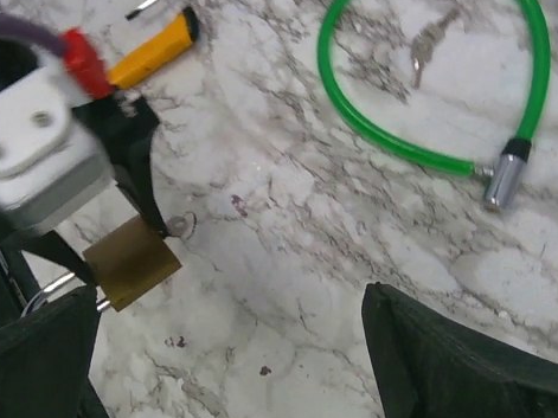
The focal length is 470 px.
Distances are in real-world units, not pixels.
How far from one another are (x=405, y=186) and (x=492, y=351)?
0.31 m

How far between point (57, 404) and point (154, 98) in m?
0.41

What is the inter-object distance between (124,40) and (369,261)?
14.04 inches

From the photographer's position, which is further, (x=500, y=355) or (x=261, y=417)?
(x=261, y=417)

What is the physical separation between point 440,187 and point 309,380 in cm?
18.8

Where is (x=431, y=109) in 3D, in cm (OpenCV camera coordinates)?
(12.9, -8.4, 40.6)

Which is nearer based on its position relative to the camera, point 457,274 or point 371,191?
point 457,274

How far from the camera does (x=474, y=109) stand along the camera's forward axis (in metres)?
0.40

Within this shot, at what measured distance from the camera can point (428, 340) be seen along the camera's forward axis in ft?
0.33

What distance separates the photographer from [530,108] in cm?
37.6

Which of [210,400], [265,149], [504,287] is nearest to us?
[504,287]

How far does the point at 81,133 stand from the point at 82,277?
0.511ft

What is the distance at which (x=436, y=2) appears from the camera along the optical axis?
0.43m

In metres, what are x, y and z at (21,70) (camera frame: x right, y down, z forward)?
(-0.124, -0.067, 0.220)

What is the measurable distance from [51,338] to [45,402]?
0.049 feet

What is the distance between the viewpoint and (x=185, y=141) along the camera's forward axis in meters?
0.46

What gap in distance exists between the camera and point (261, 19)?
1.556 ft

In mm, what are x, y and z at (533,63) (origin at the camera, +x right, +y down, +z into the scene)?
(205, -117, 391)

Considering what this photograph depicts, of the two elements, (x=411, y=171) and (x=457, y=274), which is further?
(x=411, y=171)

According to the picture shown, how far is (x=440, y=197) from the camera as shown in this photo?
38.3 centimetres

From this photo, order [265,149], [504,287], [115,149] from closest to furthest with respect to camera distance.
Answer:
[115,149]
[504,287]
[265,149]

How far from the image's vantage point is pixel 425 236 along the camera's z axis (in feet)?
1.24

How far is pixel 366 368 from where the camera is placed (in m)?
0.36
